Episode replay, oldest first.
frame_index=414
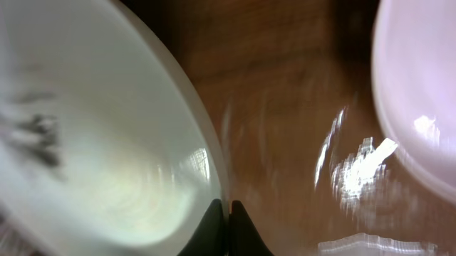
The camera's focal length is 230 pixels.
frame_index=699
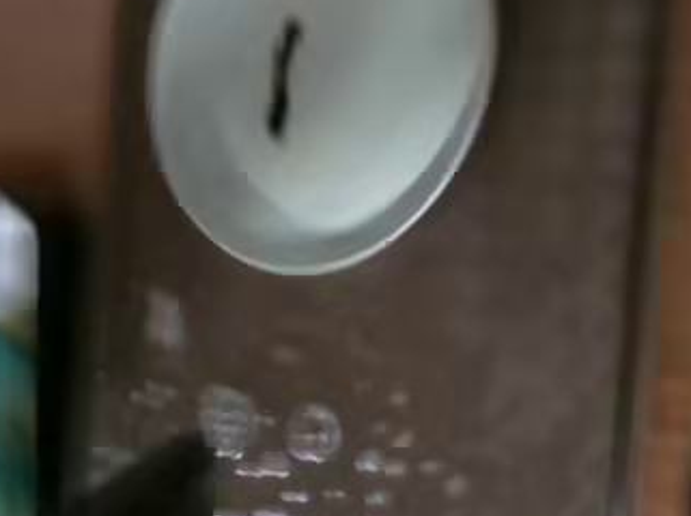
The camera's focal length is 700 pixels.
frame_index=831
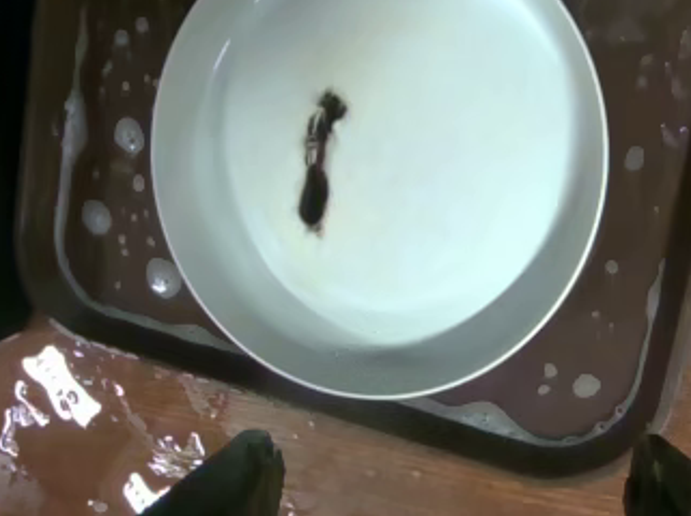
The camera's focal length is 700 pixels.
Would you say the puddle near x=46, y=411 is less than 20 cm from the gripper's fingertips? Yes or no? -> no
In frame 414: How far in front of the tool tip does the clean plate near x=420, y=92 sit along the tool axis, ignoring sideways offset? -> About 4.4 cm along the axis.
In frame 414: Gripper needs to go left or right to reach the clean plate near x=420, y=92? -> The answer is right.
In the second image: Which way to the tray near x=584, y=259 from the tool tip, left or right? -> Easy: right.
